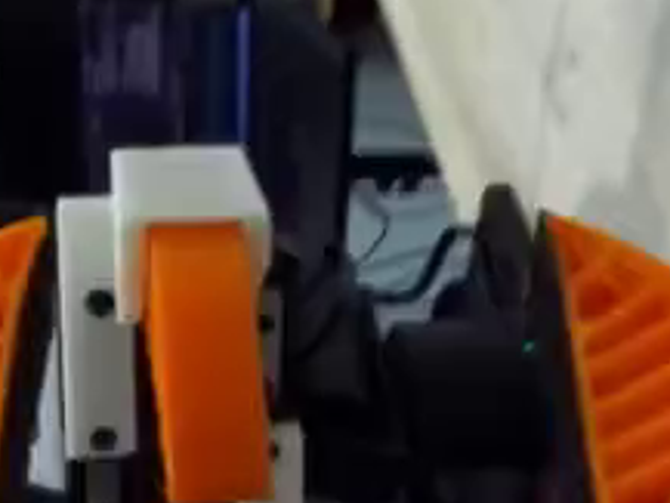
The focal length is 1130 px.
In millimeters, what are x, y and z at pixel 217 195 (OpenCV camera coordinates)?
(-26, -13, 252)

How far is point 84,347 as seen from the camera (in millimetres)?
300

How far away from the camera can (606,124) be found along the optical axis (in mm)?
424

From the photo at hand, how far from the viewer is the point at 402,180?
119.8cm

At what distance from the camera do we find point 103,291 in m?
0.301

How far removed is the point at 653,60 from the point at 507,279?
149 mm

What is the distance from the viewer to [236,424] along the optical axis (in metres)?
0.231

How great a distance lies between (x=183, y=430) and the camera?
22.8 cm

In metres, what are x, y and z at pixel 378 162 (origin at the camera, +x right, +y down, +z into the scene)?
(0.044, -0.095, 1.185)

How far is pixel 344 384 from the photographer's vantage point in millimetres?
392

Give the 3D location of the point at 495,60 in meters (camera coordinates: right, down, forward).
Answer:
(0.077, -0.093, 0.545)

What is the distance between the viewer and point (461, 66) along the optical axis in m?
0.597

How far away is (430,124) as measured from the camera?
0.667 metres
